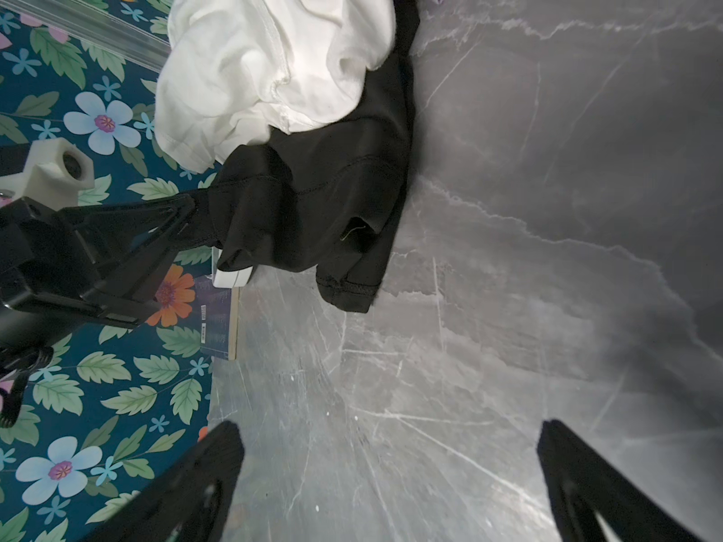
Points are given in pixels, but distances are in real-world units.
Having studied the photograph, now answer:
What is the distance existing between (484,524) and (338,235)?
160 mm

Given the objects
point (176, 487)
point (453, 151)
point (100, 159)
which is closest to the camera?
point (176, 487)

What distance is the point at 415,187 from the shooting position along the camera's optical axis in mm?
195

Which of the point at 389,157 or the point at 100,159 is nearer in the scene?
the point at 389,157

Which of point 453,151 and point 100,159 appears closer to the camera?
point 453,151

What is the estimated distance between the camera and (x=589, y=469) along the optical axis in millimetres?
69

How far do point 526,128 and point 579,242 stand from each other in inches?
2.32

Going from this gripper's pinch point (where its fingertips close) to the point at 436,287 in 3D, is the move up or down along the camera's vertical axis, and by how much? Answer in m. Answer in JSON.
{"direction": "up", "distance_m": 0.039}

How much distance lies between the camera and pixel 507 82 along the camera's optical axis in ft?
0.49

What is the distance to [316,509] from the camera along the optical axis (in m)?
0.26

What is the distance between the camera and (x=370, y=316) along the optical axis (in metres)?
0.22

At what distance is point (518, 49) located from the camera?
145 millimetres

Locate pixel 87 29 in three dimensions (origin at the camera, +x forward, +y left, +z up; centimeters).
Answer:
(48.1, 40.7, 33.8)

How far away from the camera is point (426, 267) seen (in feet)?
0.60

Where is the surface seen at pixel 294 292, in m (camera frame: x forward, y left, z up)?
(0.323, 0.067, -0.020)

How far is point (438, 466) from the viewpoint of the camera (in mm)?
167

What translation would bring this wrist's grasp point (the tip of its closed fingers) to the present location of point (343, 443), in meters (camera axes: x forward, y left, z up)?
(0.143, 0.020, -0.076)

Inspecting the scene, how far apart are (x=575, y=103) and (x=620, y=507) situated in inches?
5.40

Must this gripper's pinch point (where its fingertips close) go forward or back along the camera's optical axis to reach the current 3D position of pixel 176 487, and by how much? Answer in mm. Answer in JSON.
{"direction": "back", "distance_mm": 24}

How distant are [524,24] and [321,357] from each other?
25.7 cm

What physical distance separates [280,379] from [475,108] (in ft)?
0.97

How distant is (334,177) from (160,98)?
0.20m

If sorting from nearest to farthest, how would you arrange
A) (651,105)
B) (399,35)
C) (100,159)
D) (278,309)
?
(651,105) → (399,35) → (278,309) → (100,159)

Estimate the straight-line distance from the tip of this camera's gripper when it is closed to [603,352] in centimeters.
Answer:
8.9

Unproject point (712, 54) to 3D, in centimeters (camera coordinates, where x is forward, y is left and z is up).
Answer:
(9.0, -11.9, 6.9)

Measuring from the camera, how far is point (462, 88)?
0.17 m

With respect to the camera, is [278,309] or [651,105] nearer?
[651,105]
